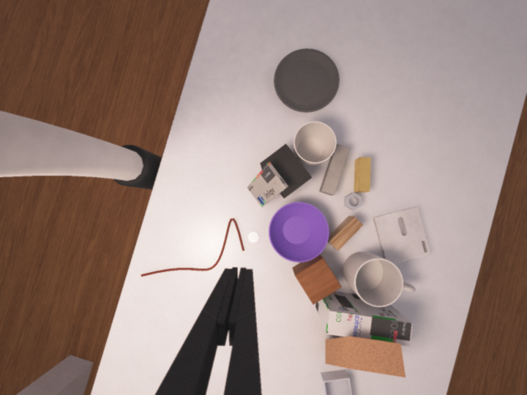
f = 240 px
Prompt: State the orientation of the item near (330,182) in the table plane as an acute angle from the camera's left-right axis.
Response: 71 degrees

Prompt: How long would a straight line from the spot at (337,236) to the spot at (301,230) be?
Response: 0.076 meters

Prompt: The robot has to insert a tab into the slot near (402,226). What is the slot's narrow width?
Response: 0.012 meters

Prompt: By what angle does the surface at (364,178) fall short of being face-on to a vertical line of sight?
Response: 0 degrees

